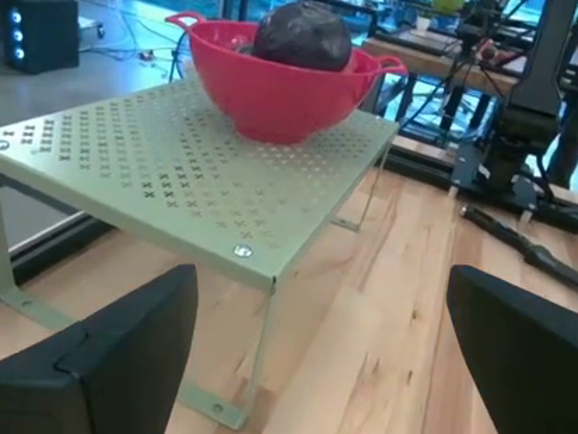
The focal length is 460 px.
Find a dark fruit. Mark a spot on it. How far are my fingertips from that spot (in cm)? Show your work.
Where the fingertips would meet: pixel (332, 285), depth ≈ 11.0 cm
Dark fruit: pixel (301, 35), depth ≈ 28.4 cm
Forward = object depth - fingertip depth = 28.4 - 11.0 = 17.4 cm
Right of the fingertips ≈ -0.3 cm
Down from the fingertips ≈ -12.6 cm
Distance = √(forward² + right² + down²) = √(17.4² + (-0.3)² + (-12.6)²) = 21.5 cm
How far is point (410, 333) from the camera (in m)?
0.400
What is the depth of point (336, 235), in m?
0.518
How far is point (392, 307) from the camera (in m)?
0.427
